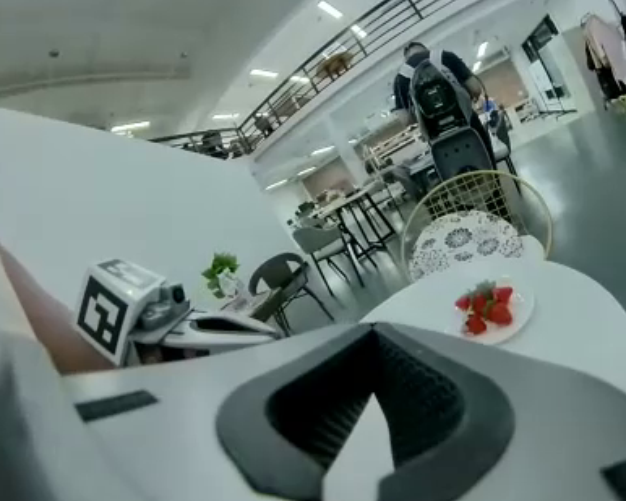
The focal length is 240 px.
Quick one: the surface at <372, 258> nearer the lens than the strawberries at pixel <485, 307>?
No.
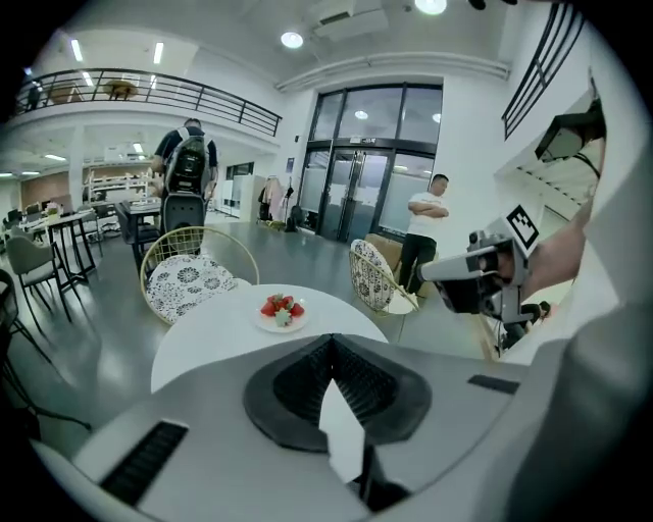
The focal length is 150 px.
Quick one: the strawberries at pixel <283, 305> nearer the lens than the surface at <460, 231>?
Yes.
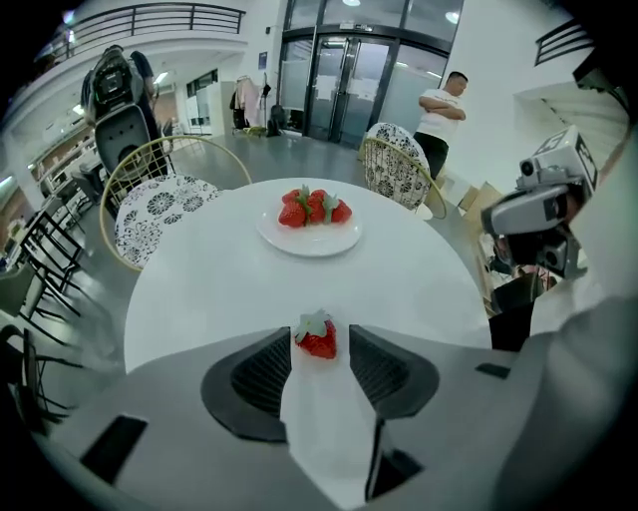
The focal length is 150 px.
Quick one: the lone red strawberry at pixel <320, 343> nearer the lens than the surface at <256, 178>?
Yes.
